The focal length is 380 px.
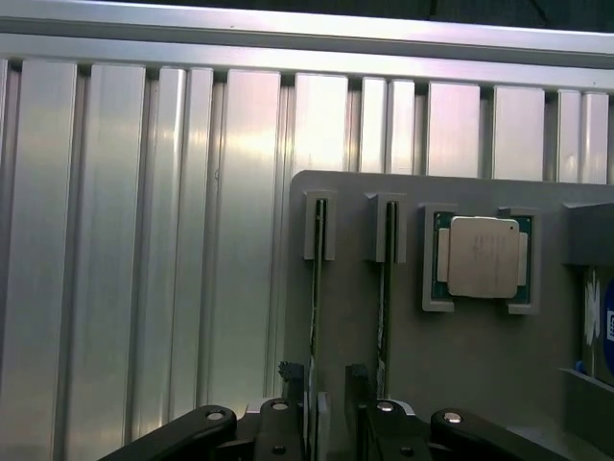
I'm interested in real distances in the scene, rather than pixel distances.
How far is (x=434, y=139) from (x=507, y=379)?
144mm

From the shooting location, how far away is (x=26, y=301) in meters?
0.214

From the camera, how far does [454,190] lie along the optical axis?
216 mm

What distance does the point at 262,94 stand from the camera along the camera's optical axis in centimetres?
22.2

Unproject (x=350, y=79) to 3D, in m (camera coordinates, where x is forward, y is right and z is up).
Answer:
(0.226, 0.027, 0.093)

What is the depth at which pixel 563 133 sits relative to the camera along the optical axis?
22.6 cm

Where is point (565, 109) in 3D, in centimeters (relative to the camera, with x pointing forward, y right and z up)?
(22.7, 15.8, 7.6)

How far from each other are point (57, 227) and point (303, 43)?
180 millimetres

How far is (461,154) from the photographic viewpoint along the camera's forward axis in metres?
0.223

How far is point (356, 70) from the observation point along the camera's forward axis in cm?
22.4

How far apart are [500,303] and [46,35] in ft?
1.005

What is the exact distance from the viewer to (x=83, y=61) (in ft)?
0.721

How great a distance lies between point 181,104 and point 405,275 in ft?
0.534

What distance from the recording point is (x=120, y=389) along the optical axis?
0.702ft

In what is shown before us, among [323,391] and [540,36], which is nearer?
[323,391]
